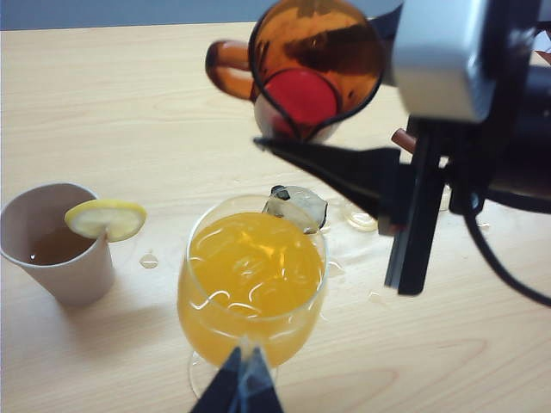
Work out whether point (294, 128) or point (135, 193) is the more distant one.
point (135, 193)

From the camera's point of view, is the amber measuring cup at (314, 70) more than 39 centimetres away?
No.

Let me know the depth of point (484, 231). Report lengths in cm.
46.9

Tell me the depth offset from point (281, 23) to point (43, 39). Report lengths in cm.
38.2

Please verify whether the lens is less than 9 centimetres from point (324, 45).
No.

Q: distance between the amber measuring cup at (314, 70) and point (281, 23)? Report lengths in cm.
3.0

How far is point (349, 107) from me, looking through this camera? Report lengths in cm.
17.7

